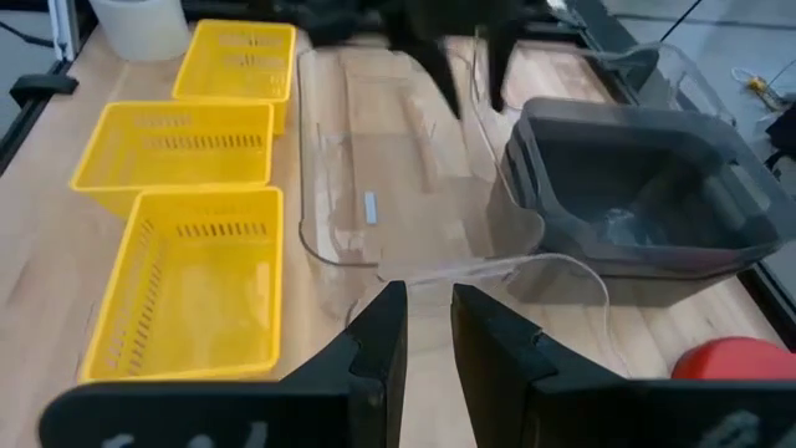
Would the dark grey basket at 634,187 remain out ahead of the end effector after it moves 20 in forward? (Y/N)
Not visible? Then just say "NOT_FOUND".
N

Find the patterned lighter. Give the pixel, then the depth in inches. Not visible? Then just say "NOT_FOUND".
NOT_FOUND

